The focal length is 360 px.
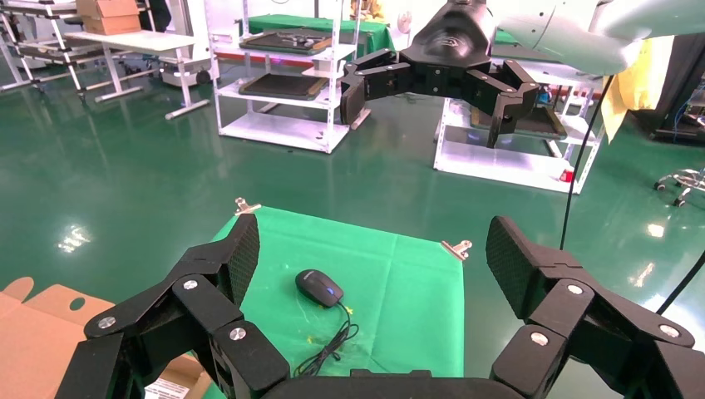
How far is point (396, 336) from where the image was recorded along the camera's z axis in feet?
2.19

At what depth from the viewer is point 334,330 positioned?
0.67 metres

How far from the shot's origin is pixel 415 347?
2.137 ft

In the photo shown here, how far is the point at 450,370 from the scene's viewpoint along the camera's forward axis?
2.034 feet

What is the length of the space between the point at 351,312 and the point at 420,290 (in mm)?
160

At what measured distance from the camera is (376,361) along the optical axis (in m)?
0.62

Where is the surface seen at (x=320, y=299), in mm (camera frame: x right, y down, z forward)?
(-64, 187, 705)

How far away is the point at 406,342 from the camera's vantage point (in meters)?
0.66

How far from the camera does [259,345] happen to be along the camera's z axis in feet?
0.27

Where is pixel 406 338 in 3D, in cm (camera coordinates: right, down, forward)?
(9.9, 24.9, 66.5)

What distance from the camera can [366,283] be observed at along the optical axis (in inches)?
30.47

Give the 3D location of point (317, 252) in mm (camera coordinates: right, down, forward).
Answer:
(-84, 113, 843)

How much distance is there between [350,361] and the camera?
61.9cm

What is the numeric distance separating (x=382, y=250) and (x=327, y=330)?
0.26 metres
